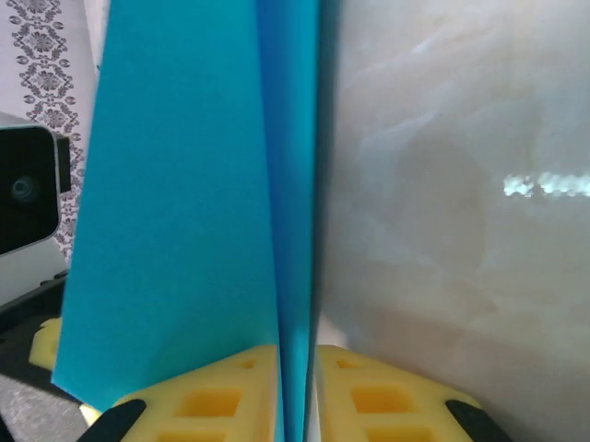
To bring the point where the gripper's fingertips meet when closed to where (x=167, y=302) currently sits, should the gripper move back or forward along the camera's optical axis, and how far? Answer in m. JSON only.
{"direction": "back", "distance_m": 0.019}

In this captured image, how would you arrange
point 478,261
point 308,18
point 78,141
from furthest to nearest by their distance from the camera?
point 78,141
point 308,18
point 478,261

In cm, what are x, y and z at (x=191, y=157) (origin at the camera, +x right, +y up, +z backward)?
(-2.1, 1.4, -7.2)

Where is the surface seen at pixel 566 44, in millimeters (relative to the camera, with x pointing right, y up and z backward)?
(35, 24, -47)

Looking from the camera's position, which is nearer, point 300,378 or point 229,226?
point 229,226

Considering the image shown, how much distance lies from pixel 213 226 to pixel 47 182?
0.243 feet

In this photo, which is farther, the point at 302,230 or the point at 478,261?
the point at 302,230

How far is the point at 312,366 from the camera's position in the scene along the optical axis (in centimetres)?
10.8

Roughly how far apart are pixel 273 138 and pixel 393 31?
34 millimetres

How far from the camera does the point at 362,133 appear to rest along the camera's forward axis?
3.19 inches

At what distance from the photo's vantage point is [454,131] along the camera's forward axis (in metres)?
0.062

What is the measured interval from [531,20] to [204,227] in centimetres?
6.5

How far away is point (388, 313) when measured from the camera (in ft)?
0.268

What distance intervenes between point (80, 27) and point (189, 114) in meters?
0.663

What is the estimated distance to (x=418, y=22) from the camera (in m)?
0.065

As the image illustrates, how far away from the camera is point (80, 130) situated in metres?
0.587

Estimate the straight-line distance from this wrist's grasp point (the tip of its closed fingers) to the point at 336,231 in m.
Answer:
0.035

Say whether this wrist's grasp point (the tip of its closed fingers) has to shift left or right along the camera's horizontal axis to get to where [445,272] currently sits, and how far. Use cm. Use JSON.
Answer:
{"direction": "right", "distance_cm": 2.7}

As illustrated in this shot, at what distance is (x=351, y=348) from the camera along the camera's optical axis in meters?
0.095

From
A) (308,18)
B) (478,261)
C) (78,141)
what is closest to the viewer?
(478,261)

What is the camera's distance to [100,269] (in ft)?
0.220

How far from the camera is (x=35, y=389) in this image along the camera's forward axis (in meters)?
0.091

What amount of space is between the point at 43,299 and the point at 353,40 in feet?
0.465

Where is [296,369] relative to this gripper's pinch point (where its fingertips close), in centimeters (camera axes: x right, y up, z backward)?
(0.0, -0.5, -0.8)

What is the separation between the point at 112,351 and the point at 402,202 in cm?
6.5

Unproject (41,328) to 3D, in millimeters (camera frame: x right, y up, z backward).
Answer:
(-85, -35, -120)

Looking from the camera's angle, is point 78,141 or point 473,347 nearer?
point 473,347
